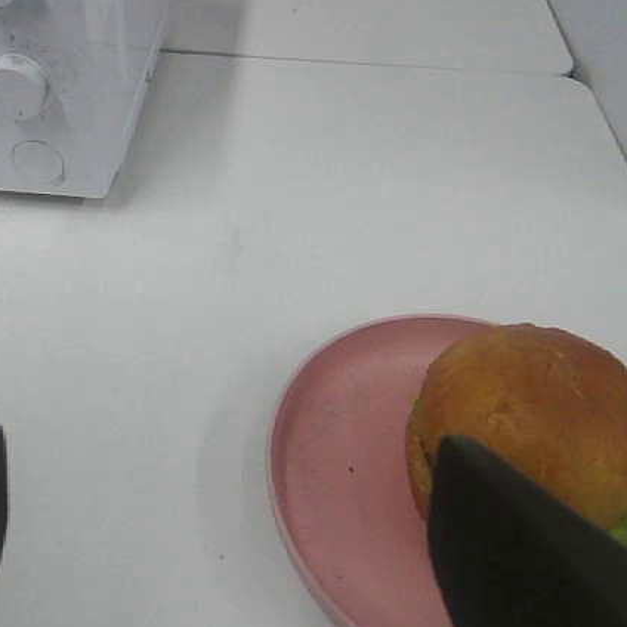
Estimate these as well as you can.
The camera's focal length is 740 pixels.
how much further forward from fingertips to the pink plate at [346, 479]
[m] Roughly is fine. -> 0.22 metres
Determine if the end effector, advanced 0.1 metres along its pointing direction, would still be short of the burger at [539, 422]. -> yes
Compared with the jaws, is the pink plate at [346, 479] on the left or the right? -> right
